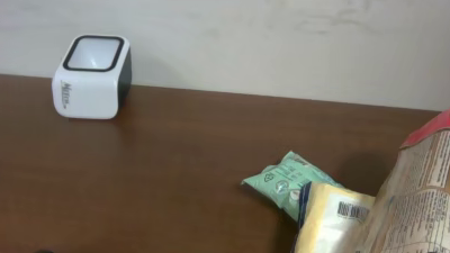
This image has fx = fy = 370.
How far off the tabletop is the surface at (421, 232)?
3.9 inches
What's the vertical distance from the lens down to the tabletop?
9.8 inches
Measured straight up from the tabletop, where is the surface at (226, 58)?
2.5 inches
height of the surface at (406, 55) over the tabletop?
3.6 inches
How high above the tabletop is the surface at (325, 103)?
0.0 inches
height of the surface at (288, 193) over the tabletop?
1.3 inches
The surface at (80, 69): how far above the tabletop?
2.6 inches
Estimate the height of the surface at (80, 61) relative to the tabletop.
2.8 inches
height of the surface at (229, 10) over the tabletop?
5.5 inches
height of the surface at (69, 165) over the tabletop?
0.0 inches
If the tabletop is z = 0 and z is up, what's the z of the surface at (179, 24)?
4.4 inches
